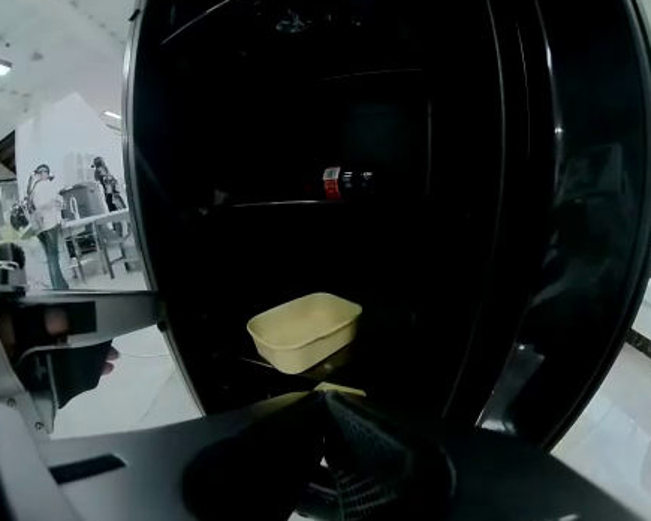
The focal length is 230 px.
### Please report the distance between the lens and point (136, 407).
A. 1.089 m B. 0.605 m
B. 0.605 m

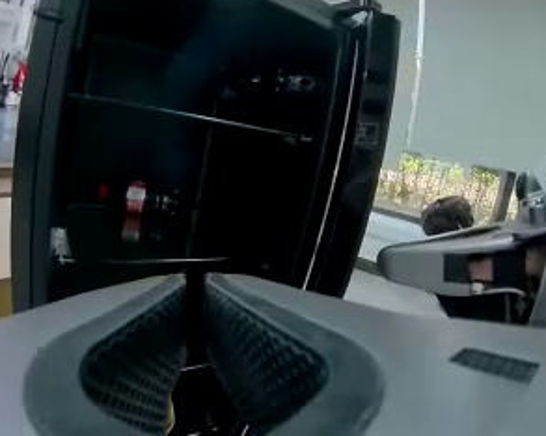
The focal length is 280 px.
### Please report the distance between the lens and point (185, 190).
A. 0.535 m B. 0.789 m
A. 0.535 m

